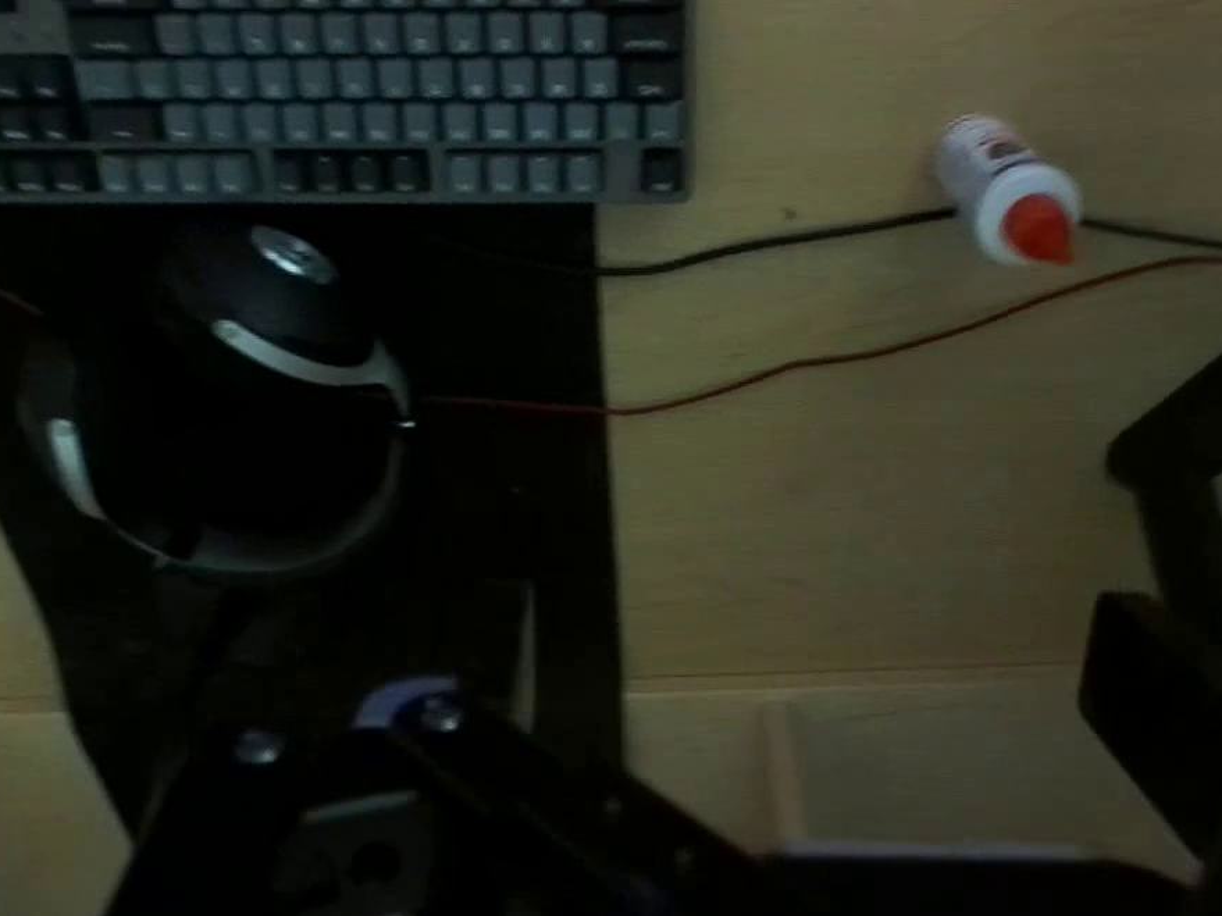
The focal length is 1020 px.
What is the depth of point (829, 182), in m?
0.52
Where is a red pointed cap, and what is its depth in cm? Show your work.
Location: (1035, 227)
Opposite edges: (1003, 229), (1071, 229)
Size in pixels = 1071 - 1003 = 68 px
True size ≈ 2.7 cm
Depth = focal length × true size / size in pixels = 1020 × 2.7 / 68 = 40.5 cm
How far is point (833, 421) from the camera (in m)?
0.59
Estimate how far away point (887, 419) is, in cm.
59.3
